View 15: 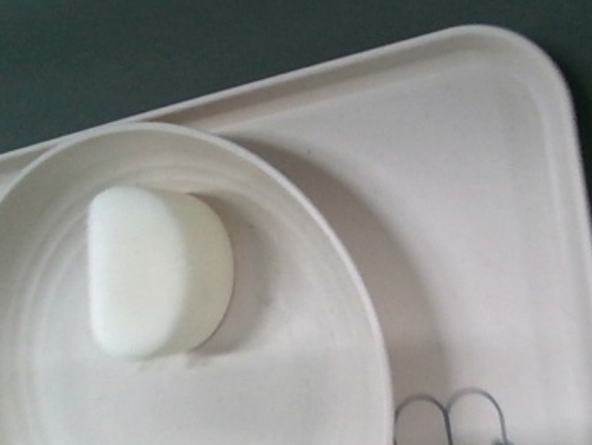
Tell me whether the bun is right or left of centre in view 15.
left
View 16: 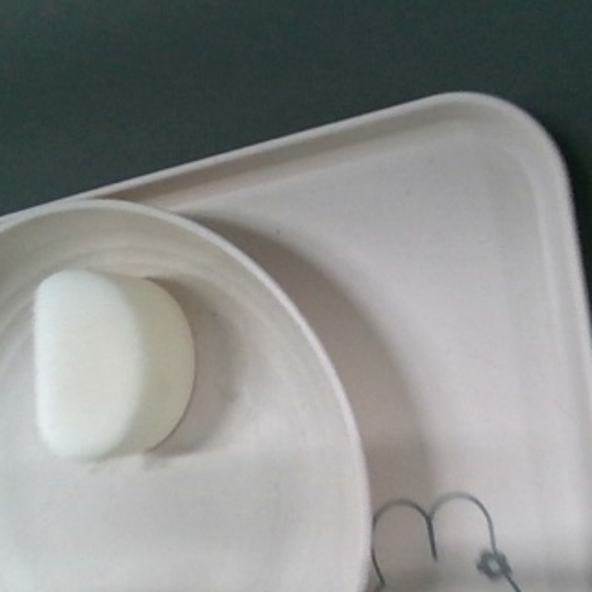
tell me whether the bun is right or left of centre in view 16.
left
